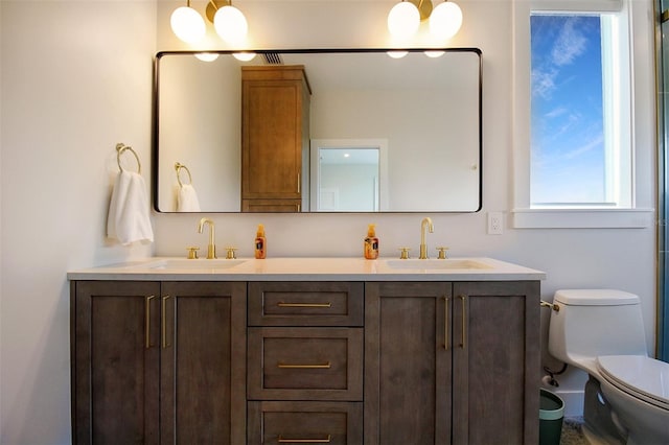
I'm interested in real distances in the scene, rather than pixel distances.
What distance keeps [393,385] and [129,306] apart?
3.39ft

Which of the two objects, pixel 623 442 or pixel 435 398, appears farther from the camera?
pixel 623 442

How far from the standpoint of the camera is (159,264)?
59.6 inches

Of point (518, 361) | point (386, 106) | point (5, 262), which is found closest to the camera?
point (5, 262)

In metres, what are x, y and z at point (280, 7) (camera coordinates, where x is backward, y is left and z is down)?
(-1.72, 0.30, -1.18)

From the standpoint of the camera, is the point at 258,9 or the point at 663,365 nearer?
the point at 663,365

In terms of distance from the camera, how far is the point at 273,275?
1163 millimetres

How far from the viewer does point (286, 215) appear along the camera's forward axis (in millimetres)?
1711

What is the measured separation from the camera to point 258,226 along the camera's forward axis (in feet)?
5.54

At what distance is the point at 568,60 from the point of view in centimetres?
175

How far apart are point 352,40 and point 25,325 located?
1.87 metres

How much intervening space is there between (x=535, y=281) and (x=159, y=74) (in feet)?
6.74

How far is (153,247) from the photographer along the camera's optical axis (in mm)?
1712

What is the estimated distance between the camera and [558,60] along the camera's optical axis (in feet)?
5.72

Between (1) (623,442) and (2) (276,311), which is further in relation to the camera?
(1) (623,442)

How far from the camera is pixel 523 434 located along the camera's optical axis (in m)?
1.17

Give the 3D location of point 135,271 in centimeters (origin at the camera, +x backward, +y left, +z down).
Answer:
(-119, 76, 19)

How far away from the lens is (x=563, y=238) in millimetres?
1678

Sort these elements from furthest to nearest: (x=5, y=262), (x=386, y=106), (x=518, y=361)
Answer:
(x=386, y=106), (x=518, y=361), (x=5, y=262)

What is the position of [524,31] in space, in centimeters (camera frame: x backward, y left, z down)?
(-167, -102, -102)

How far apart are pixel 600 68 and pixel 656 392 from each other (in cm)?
164

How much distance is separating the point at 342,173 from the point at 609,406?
5.37 ft

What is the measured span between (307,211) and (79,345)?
3.56ft
